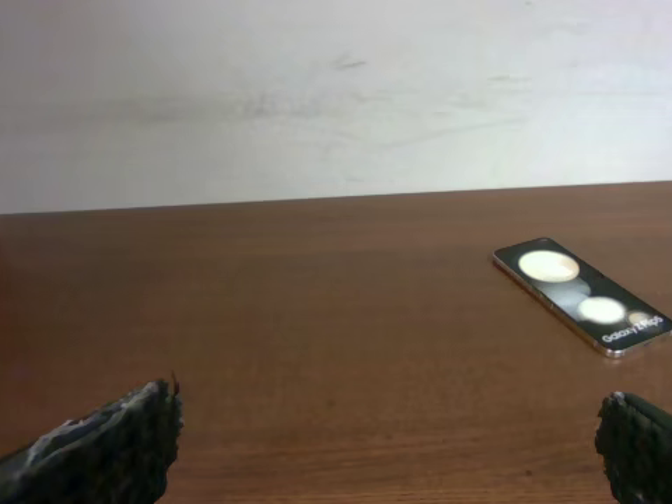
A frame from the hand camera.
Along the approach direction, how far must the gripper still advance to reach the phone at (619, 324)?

The forward distance from the fingertips along the tool axis to the phone is 230mm.

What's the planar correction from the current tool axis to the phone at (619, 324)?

The sideways and vertical offset from the gripper's axis to the phone at (619, 324) is 177mm right and 139mm down.

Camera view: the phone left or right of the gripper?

Relative to my fingers, the phone is on my right.

